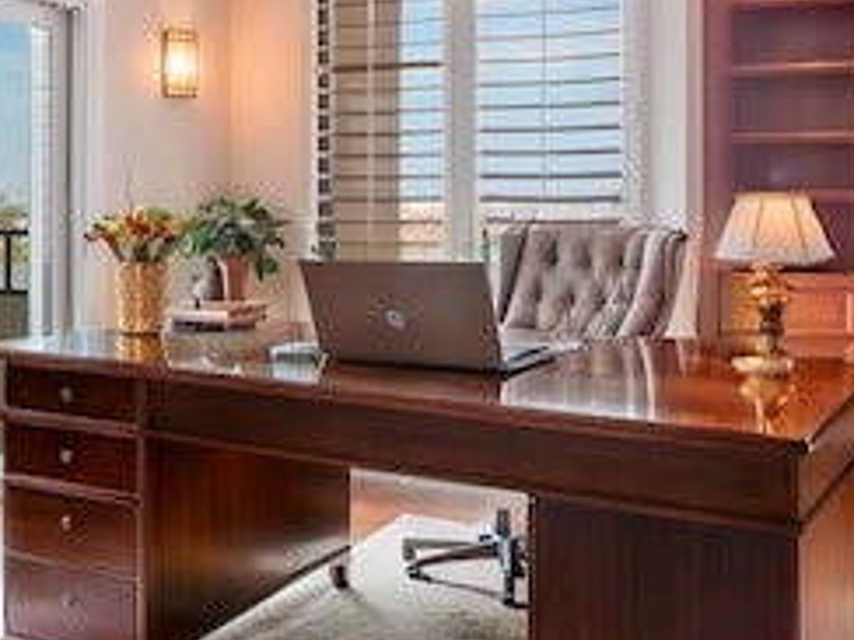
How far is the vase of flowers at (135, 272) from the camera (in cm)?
295.9
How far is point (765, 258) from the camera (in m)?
2.47
